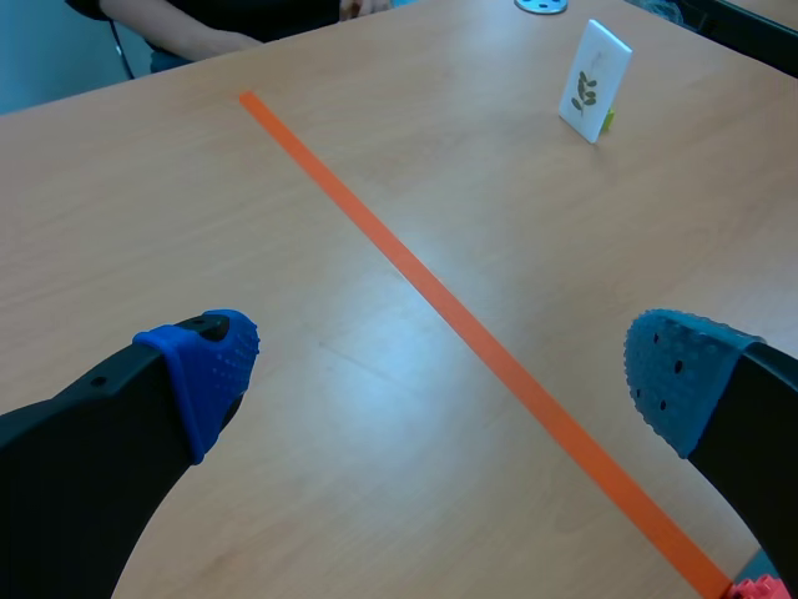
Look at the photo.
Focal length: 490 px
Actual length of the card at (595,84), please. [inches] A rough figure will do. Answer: About 4 in
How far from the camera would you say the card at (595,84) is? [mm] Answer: About 476 mm
